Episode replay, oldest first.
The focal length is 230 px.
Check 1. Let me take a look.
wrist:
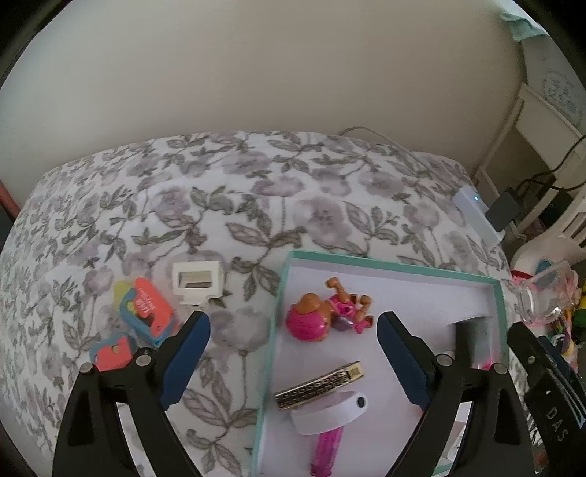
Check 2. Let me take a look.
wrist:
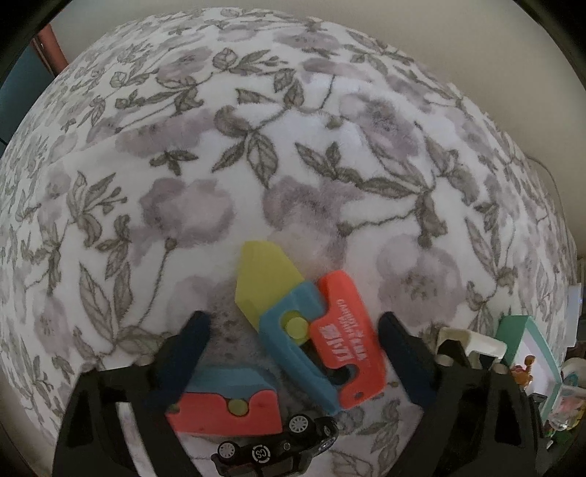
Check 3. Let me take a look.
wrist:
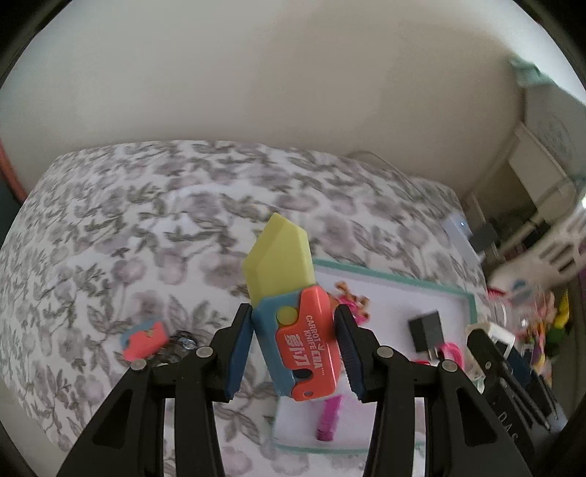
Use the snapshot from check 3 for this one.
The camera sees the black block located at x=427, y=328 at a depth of 247 mm.
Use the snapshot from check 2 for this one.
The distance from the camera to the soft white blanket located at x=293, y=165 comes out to 133 mm.
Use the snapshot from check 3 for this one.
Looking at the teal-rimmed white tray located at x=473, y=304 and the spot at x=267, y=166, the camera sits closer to the teal-rimmed white tray located at x=473, y=304.
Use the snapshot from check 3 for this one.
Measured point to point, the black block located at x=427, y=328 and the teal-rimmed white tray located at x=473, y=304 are 127 mm apart.
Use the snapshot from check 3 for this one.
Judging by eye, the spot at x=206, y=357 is 73 mm from the camera.
